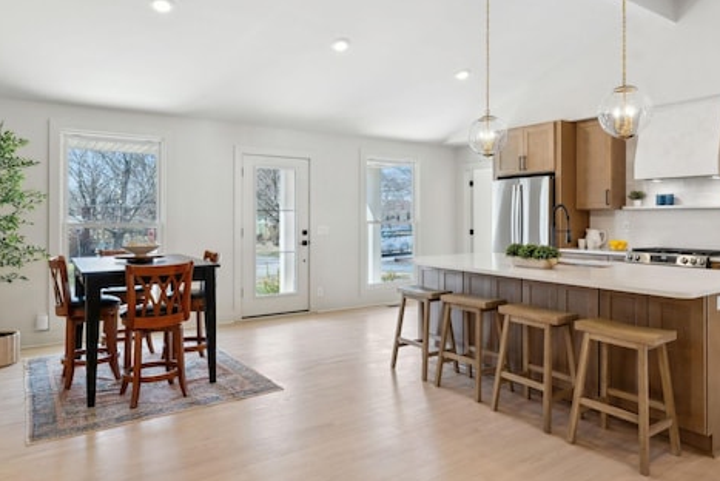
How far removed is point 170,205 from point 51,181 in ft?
3.64

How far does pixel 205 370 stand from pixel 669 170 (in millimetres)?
4636

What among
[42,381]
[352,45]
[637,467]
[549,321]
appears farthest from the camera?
[352,45]

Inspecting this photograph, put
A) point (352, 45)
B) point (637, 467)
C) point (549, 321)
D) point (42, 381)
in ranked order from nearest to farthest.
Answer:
1. point (637, 467)
2. point (549, 321)
3. point (42, 381)
4. point (352, 45)

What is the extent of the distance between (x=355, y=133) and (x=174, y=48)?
2.85m

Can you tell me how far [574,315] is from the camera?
3.12m

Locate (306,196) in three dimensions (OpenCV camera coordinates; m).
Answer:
(-0.67, -0.56, 6.78)

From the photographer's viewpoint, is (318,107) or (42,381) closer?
(42,381)

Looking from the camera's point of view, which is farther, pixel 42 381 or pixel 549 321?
pixel 42 381

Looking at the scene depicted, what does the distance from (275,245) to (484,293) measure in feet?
10.7

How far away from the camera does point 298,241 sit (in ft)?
22.2

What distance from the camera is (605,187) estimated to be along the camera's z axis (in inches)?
222

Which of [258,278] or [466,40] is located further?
[258,278]

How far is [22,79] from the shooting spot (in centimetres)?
483

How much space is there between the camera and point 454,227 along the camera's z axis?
811 cm

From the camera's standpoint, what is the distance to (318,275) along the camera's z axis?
6901mm

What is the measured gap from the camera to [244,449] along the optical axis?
9.56ft

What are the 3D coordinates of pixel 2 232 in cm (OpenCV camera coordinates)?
(-301, -8, 470)

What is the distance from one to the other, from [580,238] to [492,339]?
2.65 metres

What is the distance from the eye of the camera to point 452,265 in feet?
12.8

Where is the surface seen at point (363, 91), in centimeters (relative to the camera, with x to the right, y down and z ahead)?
(4, -166, 590)

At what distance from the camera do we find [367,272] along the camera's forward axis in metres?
7.32

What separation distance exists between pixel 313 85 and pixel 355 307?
2999 mm
